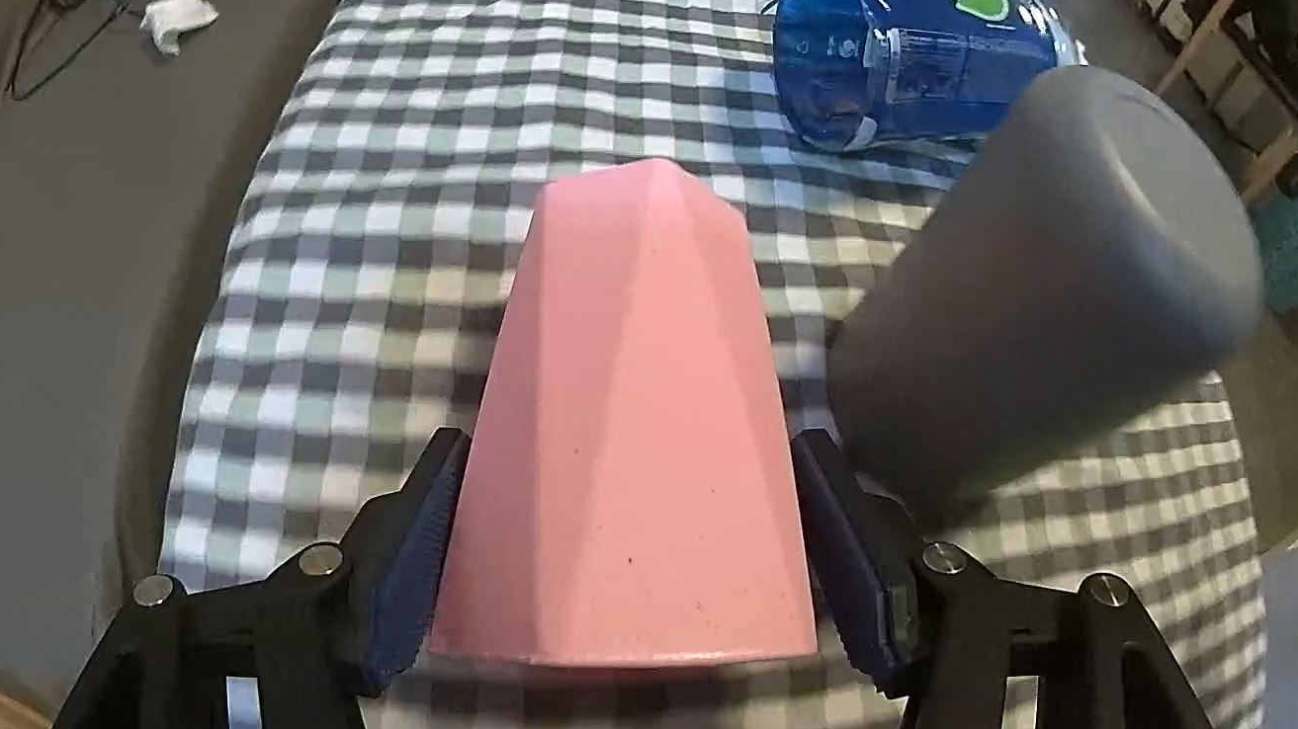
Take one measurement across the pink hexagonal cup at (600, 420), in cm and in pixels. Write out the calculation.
Real span: about 5.1 cm
Opposite edges: (474, 434), (780, 402)
Span in pixels = sqrt((780 - 474)^2 + (434 - 402)^2) = 308 px
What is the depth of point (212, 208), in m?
0.43
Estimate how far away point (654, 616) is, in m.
0.07
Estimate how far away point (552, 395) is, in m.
0.09
